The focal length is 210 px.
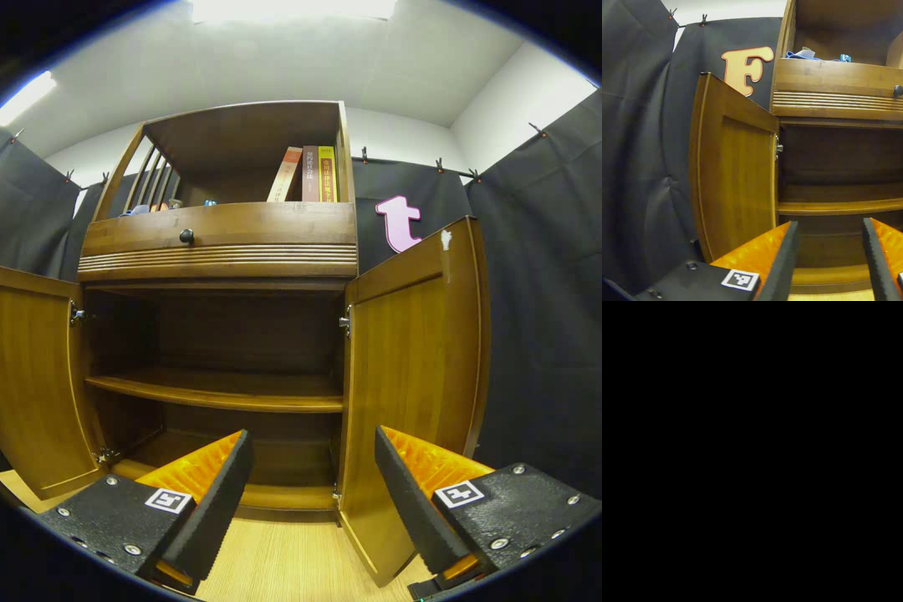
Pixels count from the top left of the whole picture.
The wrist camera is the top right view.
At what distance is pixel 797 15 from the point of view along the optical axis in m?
0.672

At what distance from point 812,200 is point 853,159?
324 millimetres

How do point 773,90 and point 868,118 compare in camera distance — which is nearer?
point 868,118

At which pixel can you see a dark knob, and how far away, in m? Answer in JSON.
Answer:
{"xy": [898, 90], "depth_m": 0.338}

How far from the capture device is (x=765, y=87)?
2.978 feet

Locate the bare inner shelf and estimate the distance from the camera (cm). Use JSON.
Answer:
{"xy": [867, 196], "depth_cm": 48.8}

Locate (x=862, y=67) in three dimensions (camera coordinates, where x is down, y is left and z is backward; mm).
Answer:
(-218, -238, -373)

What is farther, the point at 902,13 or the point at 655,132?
the point at 655,132

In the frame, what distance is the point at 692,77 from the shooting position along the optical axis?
99.5 centimetres

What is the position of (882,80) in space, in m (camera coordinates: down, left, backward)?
(-0.182, -0.285, -0.361)

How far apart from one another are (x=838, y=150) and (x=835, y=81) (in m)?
0.398

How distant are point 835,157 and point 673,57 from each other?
1028 mm

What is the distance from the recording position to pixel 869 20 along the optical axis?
563 millimetres

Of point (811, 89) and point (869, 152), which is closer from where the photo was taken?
point (811, 89)

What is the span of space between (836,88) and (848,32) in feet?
1.924

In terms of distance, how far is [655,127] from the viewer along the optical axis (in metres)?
0.910

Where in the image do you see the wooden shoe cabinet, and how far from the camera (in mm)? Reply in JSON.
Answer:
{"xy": [867, 95], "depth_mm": 369}

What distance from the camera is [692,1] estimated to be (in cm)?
133.2

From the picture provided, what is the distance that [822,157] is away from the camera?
2.387 ft

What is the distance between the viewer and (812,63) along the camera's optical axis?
0.403 metres
